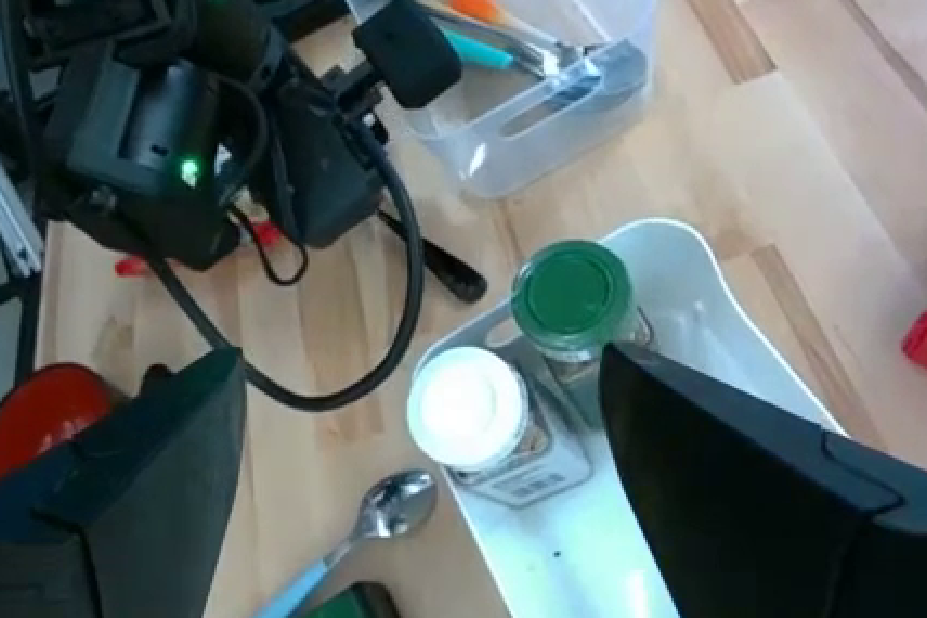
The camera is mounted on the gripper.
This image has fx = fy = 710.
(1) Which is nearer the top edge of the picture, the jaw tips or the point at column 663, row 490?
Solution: the jaw tips
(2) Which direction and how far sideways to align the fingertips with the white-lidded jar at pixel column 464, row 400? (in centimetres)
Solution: right: 2.4 cm
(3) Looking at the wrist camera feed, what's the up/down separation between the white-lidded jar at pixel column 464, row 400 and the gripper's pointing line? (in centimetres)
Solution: down: 8.2 cm
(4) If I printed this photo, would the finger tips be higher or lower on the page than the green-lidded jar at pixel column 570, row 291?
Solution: lower
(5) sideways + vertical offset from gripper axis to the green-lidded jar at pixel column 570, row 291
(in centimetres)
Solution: right: 6.3 cm, down: 4.5 cm
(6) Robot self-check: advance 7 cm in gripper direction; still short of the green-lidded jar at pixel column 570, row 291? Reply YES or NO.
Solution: YES
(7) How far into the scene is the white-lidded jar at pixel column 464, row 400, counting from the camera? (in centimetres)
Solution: 25.9 cm
